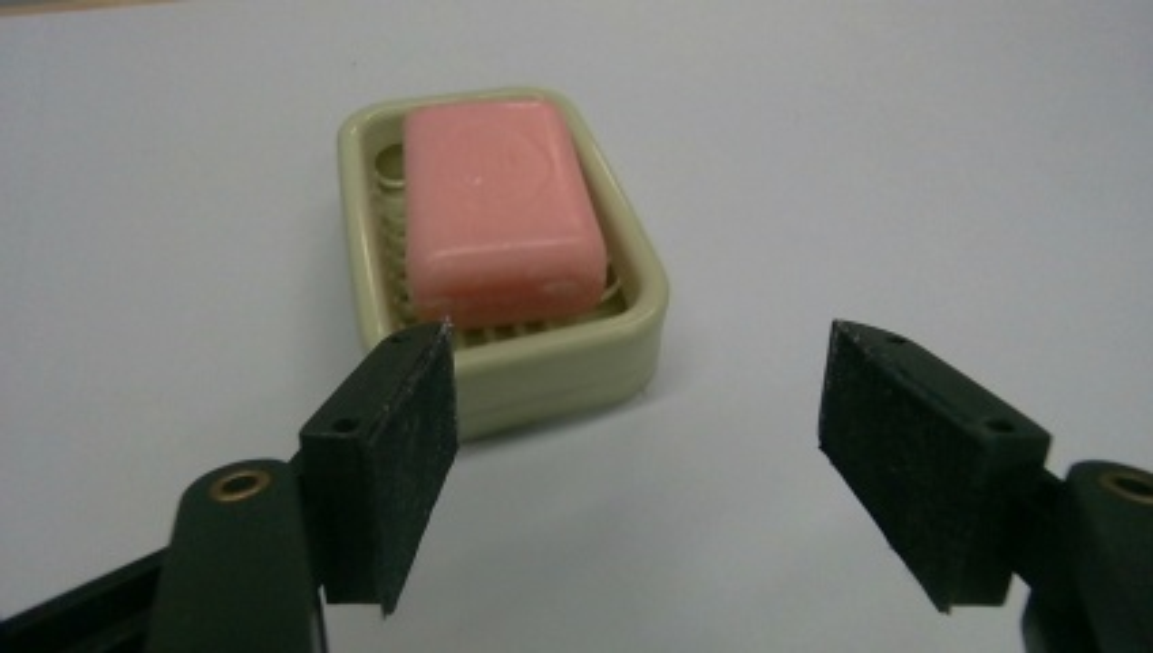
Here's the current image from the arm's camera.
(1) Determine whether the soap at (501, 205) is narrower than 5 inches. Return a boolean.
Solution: true
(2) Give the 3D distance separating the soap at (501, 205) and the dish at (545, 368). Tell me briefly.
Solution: Around 1.9 inches, point to point.
